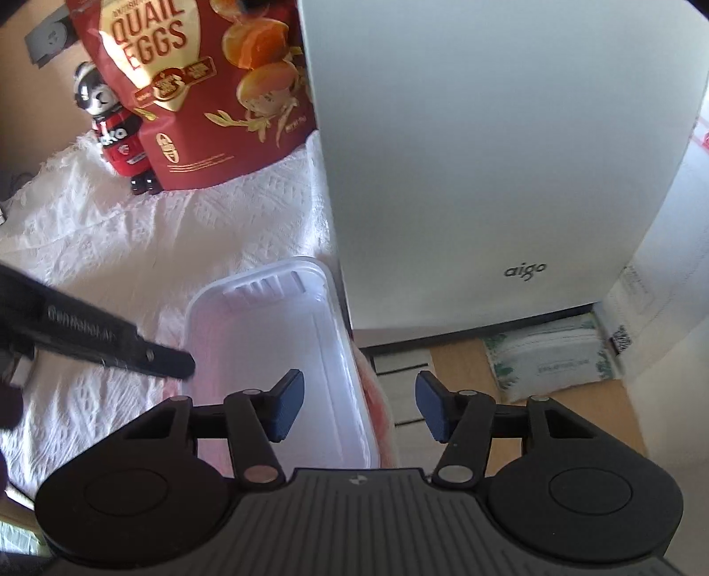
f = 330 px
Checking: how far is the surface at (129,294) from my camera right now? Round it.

The surface at (129,294) sits about 29 cm away.

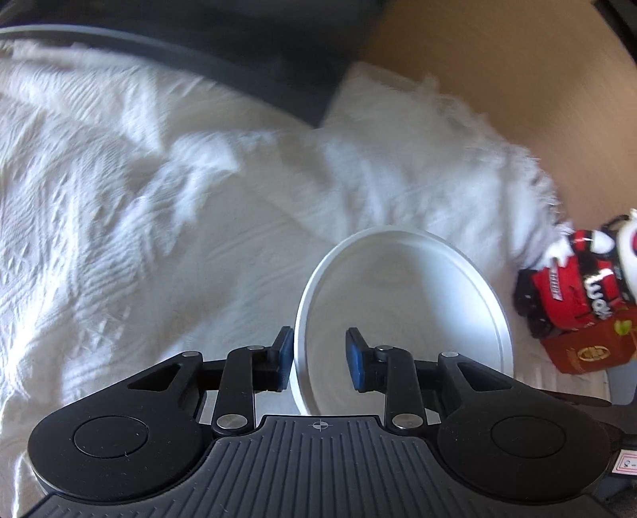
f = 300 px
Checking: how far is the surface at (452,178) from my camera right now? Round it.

The surface at (452,178) sits about 26 cm away.

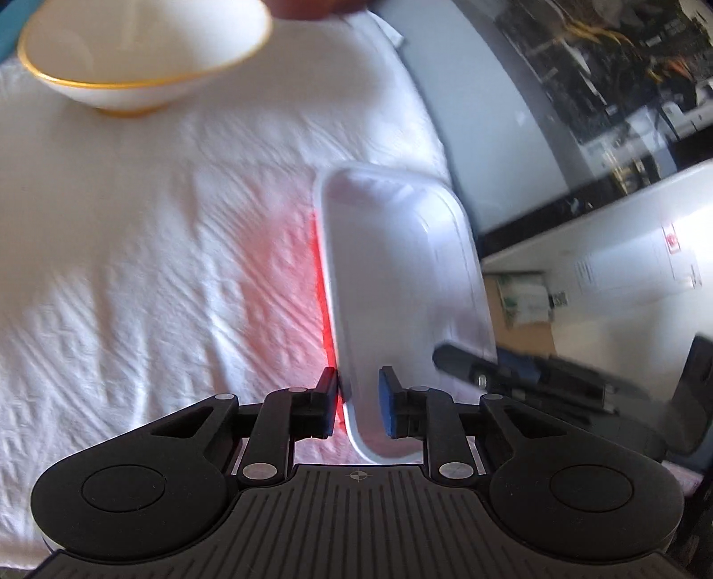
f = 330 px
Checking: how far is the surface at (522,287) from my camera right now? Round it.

The surface at (522,287) sits about 32 cm away.

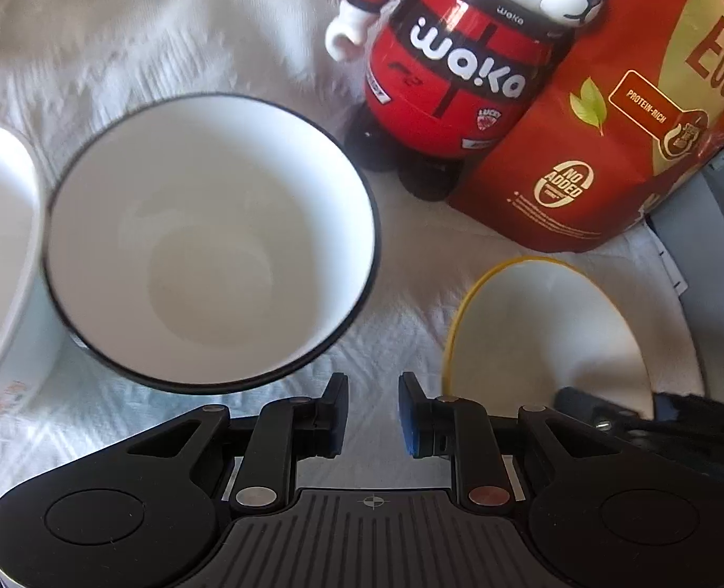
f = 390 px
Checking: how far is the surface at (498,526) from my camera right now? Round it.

The surface at (498,526) sits about 5 cm away.

